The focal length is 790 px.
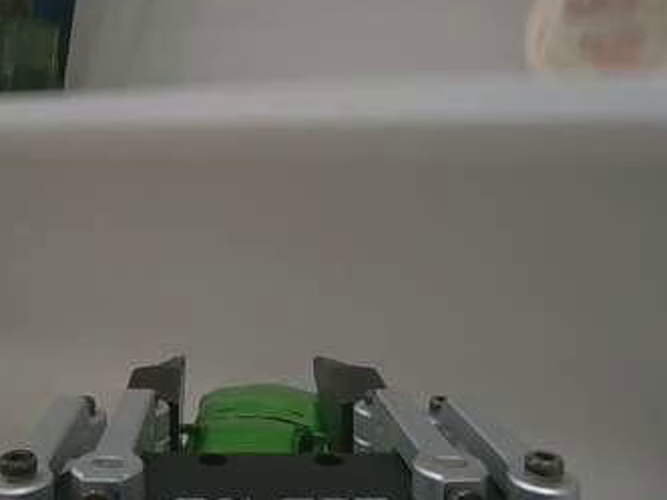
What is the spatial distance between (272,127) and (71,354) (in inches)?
17.37

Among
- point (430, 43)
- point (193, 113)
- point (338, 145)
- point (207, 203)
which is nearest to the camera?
point (193, 113)

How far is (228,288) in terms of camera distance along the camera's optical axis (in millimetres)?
665

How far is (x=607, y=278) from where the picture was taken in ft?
1.785

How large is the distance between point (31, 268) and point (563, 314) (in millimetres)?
501

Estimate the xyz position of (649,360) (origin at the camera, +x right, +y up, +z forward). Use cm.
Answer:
(19.7, -6.9, 53.5)

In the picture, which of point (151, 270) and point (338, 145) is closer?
point (338, 145)

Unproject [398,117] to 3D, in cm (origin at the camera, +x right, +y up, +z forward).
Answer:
(2.8, 5.8, 35.0)

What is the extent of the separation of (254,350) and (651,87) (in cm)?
41.8

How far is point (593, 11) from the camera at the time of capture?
0.331m

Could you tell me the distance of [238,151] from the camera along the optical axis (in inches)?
21.25

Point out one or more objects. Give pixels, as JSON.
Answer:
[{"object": "tiny green toy car", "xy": [254, 420]}]

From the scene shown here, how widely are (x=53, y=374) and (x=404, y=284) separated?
37.3 centimetres

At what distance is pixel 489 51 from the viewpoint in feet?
1.881

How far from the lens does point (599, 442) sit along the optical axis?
0.548 metres

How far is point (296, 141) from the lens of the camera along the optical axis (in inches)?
18.00

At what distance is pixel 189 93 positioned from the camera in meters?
0.398

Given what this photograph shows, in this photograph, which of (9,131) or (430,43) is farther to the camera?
(430,43)
